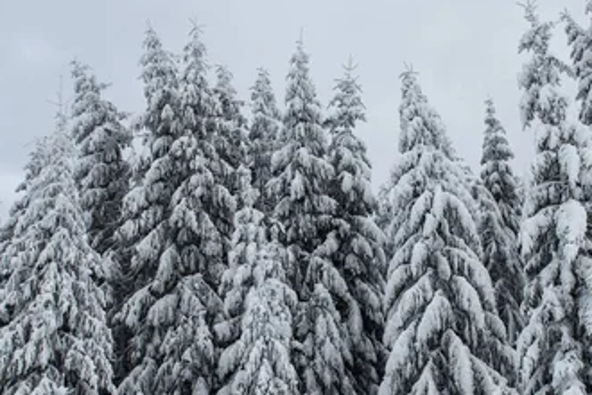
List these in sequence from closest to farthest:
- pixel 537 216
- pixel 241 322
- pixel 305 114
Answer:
pixel 537 216 → pixel 241 322 → pixel 305 114

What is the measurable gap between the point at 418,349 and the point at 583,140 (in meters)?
7.12

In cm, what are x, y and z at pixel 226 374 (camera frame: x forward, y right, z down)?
(2050, -203, 523)

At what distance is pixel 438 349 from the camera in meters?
19.0

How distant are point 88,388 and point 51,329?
1847 millimetres

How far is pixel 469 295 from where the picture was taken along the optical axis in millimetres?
18949

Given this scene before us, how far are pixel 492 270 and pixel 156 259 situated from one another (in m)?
11.7

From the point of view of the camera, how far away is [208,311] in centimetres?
2152

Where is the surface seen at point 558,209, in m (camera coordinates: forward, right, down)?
(15.14, 5.92, 0.25)

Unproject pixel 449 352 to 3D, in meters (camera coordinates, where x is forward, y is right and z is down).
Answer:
(18.71, 4.25, 4.30)

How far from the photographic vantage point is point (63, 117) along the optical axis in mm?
20009

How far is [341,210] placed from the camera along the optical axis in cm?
2370

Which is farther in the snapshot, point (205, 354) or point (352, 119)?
point (352, 119)

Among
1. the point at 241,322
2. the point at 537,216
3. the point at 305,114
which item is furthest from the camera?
the point at 305,114

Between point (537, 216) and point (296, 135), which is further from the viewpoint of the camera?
point (296, 135)

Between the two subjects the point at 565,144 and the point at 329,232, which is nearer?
the point at 565,144

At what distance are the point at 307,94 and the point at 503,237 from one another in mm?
8602

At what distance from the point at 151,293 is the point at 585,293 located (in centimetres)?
1316

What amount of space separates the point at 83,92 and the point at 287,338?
1247 centimetres

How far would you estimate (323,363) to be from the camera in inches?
822

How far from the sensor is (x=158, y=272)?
21.8m

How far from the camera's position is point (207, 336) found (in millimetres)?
20737

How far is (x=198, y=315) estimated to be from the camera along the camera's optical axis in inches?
820
